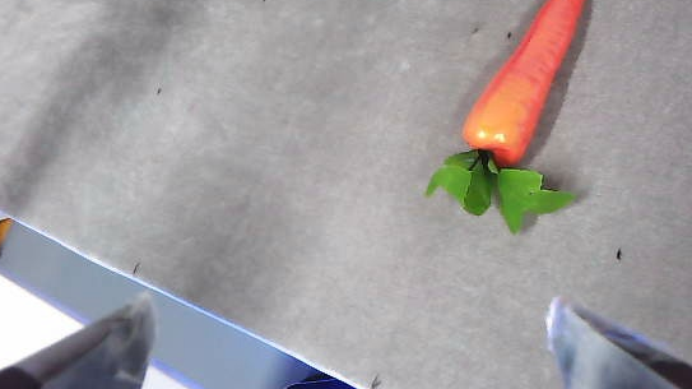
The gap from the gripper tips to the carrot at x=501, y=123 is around 0.24 metres.
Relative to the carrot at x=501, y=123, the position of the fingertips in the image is lower.
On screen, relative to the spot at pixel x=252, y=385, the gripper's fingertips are higher.
